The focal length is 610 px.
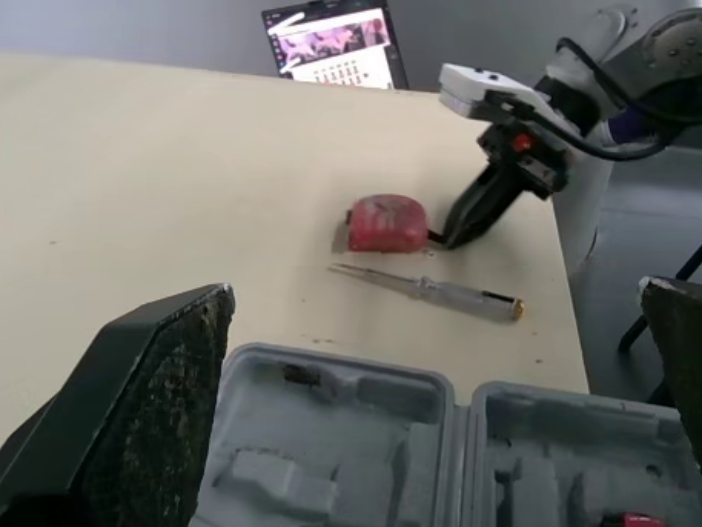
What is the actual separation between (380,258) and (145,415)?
1.174 feet

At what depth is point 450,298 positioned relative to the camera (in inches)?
15.23

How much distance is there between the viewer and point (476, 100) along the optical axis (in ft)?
1.254

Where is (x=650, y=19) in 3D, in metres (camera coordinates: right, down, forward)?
(0.179, -0.146, 0.347)

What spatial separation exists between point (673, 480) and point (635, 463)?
0.017m

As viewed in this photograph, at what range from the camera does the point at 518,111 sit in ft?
1.256

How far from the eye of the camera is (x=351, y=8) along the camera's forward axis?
105.5 centimetres

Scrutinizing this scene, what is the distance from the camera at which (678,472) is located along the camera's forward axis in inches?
10.50

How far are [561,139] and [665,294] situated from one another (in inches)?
12.50

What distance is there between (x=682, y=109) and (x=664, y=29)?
5.1cm

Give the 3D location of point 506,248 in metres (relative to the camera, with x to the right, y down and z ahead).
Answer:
(0.111, -0.011, 0.430)

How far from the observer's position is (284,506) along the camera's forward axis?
10.27 inches

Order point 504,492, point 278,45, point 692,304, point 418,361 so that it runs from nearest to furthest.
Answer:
point 692,304
point 504,492
point 418,361
point 278,45

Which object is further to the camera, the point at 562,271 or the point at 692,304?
the point at 562,271

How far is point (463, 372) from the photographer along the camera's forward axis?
1.098 feet

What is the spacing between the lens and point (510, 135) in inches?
15.81

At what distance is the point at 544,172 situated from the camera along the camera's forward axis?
1.326 ft

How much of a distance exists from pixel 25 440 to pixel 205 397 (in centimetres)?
3.0

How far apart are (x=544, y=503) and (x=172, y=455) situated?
0.719 feet

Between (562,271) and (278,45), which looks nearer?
(562,271)

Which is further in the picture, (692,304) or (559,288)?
(559,288)

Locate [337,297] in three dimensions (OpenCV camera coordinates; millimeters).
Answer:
(-8, 21, 389)

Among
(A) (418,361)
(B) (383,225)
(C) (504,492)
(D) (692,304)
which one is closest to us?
(D) (692,304)
